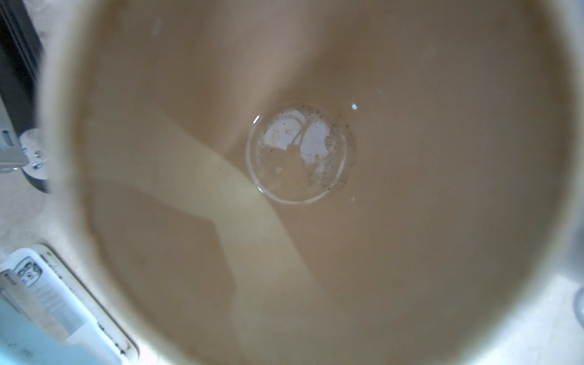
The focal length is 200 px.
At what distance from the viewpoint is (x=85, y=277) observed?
141mm

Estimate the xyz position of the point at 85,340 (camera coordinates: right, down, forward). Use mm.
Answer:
(-119, 95, 126)

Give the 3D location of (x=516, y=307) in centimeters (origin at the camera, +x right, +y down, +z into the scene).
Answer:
(4.9, 2.5, 4.2)

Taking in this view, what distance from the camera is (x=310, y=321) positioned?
0.229 ft

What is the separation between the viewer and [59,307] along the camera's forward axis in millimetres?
128

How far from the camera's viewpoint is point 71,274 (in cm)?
13.9

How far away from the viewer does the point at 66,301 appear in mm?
131

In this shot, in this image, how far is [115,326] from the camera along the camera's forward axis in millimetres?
140

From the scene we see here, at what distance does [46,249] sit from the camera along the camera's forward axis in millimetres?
136

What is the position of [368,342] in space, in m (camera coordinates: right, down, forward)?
(0.026, 0.046, 0.060)

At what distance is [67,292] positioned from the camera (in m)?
0.13

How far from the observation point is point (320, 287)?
66 millimetres
